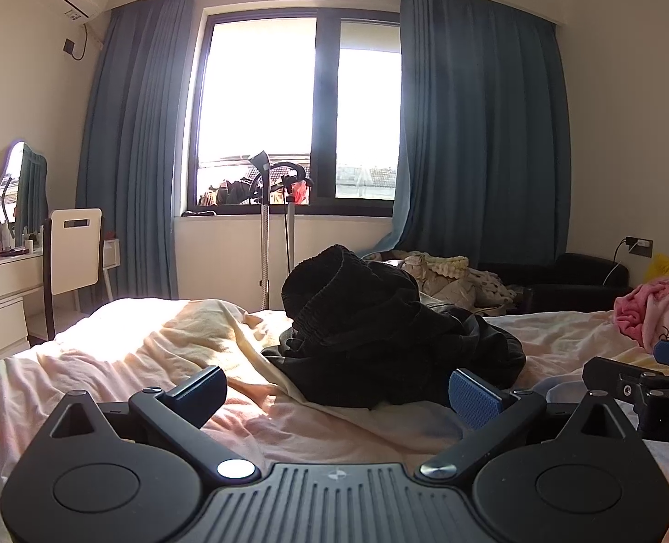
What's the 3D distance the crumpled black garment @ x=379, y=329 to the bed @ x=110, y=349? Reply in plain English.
It comes to 42.8 cm.

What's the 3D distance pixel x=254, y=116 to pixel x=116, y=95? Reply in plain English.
It comes to 92.3 cm.

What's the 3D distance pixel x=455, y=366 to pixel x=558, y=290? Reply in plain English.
It comes to 103.9 cm.

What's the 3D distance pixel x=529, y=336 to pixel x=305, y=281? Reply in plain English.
It comes to 52.6 cm.

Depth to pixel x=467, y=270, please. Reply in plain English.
It's 144.2 cm away.

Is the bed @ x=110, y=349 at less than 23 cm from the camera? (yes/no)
No

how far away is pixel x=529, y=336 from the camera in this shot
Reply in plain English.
The depth is 67.5 cm.

